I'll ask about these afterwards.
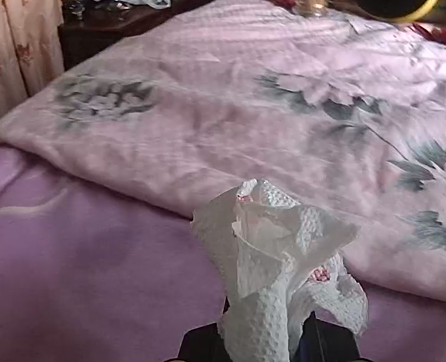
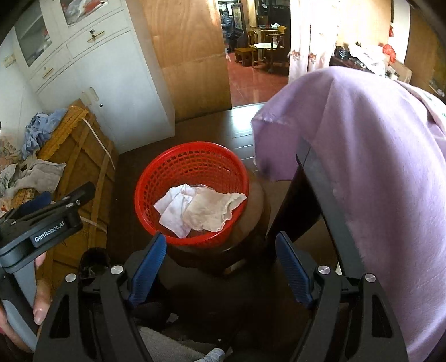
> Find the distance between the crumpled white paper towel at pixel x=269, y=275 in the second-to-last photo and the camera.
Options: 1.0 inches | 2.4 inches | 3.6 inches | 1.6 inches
3.6 inches
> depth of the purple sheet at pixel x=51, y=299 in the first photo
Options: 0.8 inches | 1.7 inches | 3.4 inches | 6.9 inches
6.9 inches
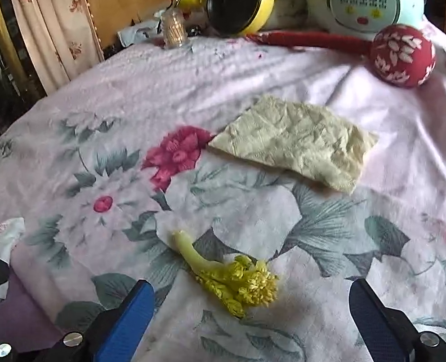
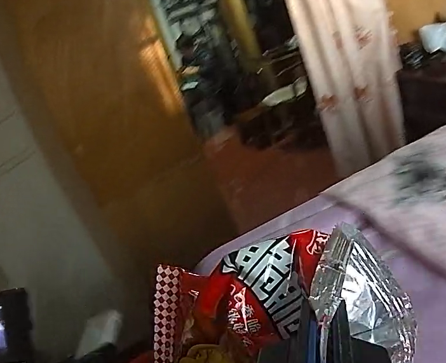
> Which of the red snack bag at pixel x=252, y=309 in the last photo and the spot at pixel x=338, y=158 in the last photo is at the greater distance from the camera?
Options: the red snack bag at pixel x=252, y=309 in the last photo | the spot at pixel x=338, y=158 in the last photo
the spot at pixel x=338, y=158 in the last photo
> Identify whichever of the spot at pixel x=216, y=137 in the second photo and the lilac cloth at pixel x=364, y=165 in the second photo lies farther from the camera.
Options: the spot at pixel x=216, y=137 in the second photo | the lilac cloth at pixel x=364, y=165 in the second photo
the spot at pixel x=216, y=137 in the second photo
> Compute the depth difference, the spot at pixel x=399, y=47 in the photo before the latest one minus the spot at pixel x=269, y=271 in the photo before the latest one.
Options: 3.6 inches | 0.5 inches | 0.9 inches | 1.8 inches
3.6 inches
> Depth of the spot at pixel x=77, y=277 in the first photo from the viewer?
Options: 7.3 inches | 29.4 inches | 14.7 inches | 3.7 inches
7.3 inches
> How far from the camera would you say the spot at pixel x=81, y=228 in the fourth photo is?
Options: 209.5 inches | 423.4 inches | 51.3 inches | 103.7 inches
51.3 inches
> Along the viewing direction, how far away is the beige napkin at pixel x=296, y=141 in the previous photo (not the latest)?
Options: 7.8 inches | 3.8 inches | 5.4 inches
7.8 inches
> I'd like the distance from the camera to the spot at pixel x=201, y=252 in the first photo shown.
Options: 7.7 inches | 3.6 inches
7.7 inches
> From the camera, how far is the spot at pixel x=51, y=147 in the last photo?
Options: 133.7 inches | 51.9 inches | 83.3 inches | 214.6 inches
51.9 inches
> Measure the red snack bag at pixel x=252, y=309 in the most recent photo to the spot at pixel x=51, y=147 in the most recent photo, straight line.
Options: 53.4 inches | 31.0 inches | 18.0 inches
53.4 inches
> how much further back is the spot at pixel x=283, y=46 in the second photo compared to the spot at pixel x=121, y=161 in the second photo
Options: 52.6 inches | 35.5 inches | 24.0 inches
35.5 inches
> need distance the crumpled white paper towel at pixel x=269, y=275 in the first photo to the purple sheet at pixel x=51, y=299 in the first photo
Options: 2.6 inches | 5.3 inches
5.3 inches
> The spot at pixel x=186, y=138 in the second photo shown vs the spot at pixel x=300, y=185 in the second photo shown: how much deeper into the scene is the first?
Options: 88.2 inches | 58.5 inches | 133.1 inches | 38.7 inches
38.7 inches
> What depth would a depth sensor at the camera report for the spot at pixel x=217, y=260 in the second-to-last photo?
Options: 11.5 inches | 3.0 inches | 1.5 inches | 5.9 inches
5.9 inches
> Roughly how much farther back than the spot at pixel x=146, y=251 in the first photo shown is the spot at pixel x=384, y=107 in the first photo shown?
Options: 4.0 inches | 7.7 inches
4.0 inches
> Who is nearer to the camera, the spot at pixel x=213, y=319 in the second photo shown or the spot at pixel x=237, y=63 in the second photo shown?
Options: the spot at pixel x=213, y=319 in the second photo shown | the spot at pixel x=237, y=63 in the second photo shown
the spot at pixel x=213, y=319 in the second photo shown
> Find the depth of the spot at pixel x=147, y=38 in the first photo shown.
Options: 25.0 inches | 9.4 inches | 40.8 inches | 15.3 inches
15.3 inches
